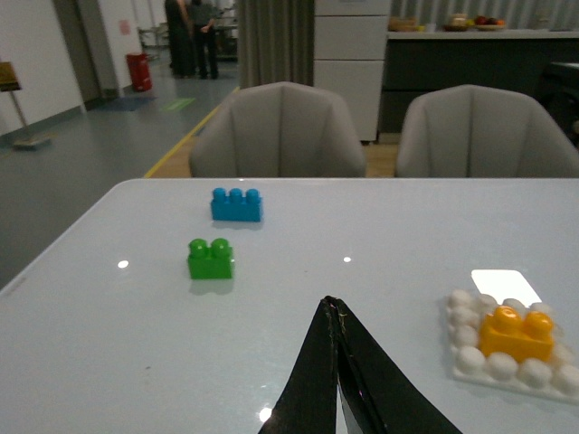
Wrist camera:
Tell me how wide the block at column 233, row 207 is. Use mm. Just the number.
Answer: 62
